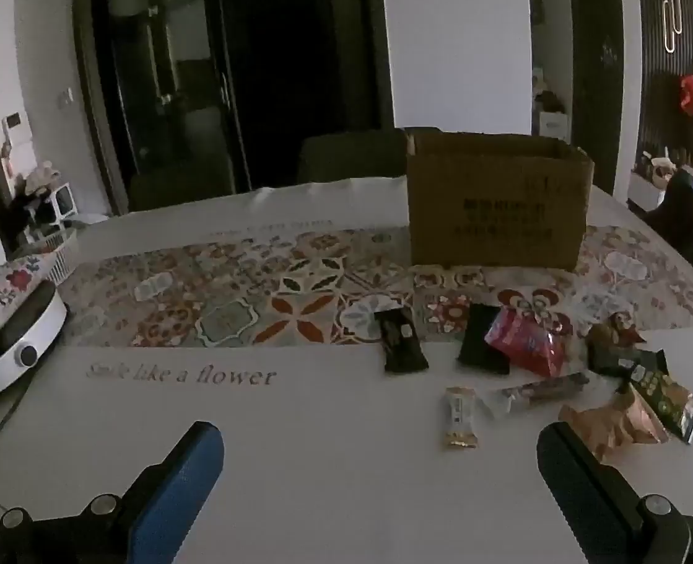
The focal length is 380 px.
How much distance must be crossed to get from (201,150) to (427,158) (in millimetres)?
1671

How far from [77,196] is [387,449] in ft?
7.555

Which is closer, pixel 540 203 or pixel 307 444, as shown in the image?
pixel 307 444

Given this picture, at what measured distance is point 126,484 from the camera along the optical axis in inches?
10.20

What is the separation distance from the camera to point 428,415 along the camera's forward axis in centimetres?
29.2

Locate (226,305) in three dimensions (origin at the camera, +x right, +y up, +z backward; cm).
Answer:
(-15.7, -2.9, -48.2)

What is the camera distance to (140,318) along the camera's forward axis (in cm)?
48.9

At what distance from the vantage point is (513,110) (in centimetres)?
139.6

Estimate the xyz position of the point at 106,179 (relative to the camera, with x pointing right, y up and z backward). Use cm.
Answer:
(-132.4, 58.6, -174.1)

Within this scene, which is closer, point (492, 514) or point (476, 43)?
point (492, 514)

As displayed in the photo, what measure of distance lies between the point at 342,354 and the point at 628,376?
0.276 m

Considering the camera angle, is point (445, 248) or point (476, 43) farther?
point (476, 43)

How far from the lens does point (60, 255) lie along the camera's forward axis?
66.2 cm

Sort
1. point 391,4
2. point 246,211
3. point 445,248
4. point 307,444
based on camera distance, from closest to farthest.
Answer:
1. point 307,444
2. point 445,248
3. point 246,211
4. point 391,4

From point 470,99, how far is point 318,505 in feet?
5.169

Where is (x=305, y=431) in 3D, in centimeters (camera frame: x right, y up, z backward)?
(-3.5, -12.2, -29.6)

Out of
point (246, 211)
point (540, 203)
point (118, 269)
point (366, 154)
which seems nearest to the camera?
point (540, 203)

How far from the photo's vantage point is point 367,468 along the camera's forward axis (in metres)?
0.258

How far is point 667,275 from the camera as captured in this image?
0.408 metres

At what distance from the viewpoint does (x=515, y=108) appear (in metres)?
1.389

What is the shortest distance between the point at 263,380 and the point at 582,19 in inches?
149.15

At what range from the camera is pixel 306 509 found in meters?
0.233

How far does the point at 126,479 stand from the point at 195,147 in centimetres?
182.2
